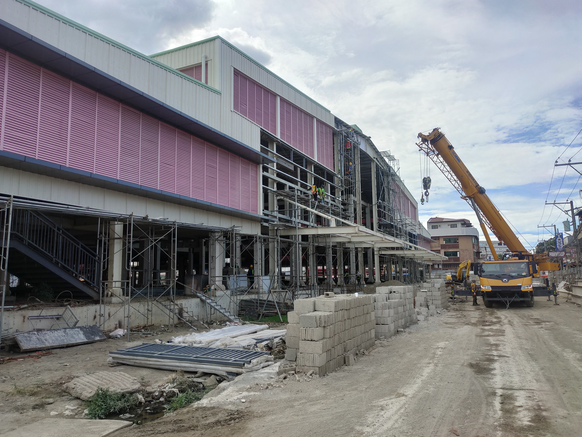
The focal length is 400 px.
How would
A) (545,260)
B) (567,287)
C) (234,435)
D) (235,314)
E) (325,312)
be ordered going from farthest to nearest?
(567,287)
(545,260)
(235,314)
(325,312)
(234,435)

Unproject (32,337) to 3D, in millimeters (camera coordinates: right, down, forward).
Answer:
(-7195, 3301, 11031)

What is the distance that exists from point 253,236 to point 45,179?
490 inches

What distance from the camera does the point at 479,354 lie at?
1086 cm

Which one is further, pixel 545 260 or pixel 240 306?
pixel 545 260

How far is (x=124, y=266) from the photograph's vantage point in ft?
71.7

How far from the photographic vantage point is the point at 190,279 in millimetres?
23234

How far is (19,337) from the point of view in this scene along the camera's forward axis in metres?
10.7

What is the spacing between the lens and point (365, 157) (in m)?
40.7

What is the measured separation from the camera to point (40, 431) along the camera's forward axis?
224 inches

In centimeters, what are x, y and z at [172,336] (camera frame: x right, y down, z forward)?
(-418, 416, 1400)

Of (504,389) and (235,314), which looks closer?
(504,389)

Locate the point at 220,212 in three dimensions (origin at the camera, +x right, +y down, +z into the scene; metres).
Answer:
(-3.80, -0.31, 21.42)

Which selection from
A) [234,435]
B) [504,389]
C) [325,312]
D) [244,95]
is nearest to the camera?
[234,435]

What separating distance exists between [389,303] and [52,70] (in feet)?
46.3

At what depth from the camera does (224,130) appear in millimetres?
21266

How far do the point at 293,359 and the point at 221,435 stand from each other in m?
4.31

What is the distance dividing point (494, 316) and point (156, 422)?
18924mm

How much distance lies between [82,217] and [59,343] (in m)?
7.01

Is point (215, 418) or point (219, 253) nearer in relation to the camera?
point (215, 418)

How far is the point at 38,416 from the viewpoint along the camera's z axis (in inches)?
252

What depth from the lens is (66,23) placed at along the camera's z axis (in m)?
13.8

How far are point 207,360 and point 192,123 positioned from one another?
12.4 meters
